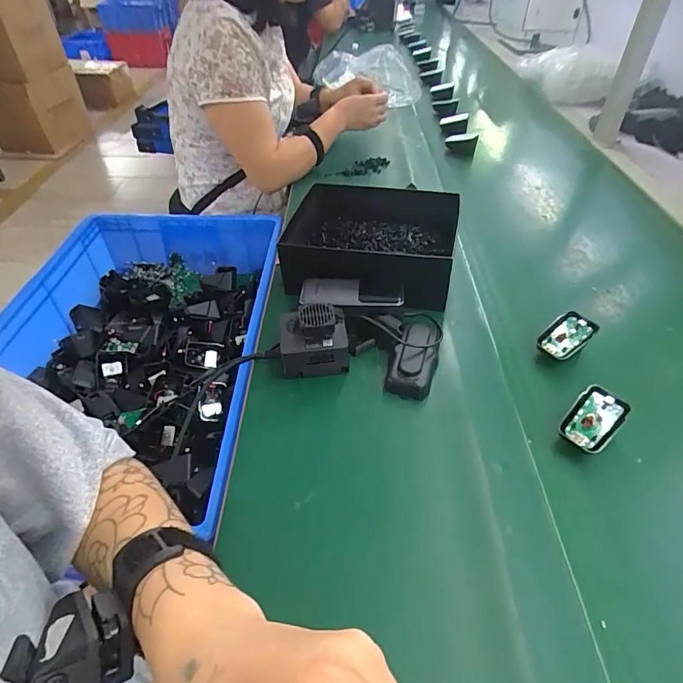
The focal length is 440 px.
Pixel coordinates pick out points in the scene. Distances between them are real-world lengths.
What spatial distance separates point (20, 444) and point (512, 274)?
3.604 feet

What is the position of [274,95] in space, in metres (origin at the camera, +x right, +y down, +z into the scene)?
(-0.142, -0.515, 0.928)

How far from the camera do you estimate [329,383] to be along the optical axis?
0.509 m

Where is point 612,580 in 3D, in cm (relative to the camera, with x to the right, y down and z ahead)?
(22.3, 19.7, 36.5)

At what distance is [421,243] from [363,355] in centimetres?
21.1

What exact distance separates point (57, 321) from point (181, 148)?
1.496 feet

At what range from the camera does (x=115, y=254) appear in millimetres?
906

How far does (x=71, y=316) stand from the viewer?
2.622 feet

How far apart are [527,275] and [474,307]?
631 mm

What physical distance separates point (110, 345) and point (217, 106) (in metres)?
0.481

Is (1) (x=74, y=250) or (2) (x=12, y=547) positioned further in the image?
(1) (x=74, y=250)

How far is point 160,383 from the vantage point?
0.677 m

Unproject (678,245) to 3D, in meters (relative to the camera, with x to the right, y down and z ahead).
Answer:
(0.875, -0.249, 1.148)

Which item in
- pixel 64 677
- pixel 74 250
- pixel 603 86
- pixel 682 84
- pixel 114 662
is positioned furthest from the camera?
pixel 603 86

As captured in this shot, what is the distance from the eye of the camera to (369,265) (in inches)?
22.45

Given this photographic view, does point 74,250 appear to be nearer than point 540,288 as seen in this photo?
Yes

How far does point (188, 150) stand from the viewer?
37.75 inches

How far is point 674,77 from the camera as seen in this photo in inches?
43.66

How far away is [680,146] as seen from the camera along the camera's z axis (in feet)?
3.565

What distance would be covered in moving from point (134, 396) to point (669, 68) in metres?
1.418

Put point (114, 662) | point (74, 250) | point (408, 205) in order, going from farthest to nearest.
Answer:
1. point (74, 250)
2. point (408, 205)
3. point (114, 662)

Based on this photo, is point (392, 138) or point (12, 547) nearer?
point (12, 547)

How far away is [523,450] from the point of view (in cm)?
44.9
